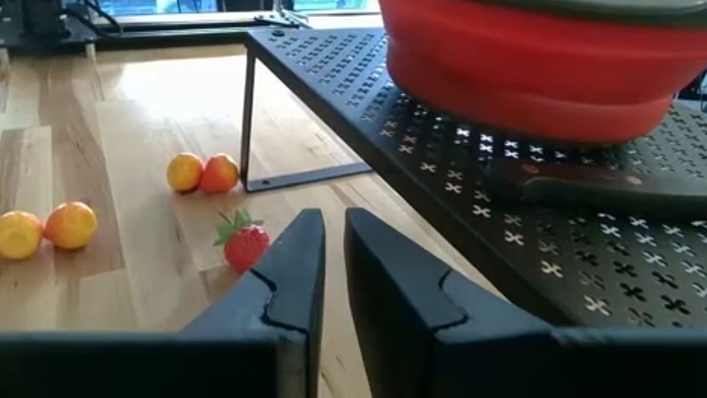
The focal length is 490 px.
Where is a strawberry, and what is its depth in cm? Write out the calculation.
Pixel: (242, 236)
Endpoints: (224, 252), (255, 221)
Apparent span = √((255 − 224)² + (252 − 221)²) = 44 px
True span ≈ 2.9 cm
Depth = focal length × true span / apparent span = 490 × 2.9 / 44 = 32.3 cm
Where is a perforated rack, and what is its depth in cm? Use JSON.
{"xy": [592, 268], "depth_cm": 15.3}
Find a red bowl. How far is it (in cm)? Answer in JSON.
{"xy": [551, 65], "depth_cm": 18.5}
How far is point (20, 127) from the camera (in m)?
0.485
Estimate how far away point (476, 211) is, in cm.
17.6
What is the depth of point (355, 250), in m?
0.092
